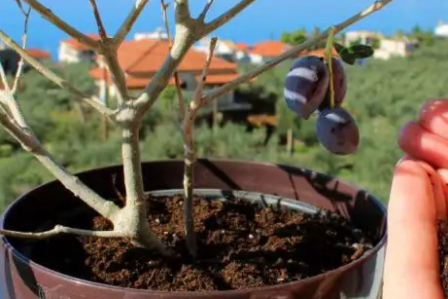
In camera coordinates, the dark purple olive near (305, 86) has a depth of 46.8cm.
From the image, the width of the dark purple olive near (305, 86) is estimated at 2.0cm.
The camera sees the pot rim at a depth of 39.0cm.
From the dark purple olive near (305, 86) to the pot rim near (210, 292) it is 12.2cm.
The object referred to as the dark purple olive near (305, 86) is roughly 2.9cm long.
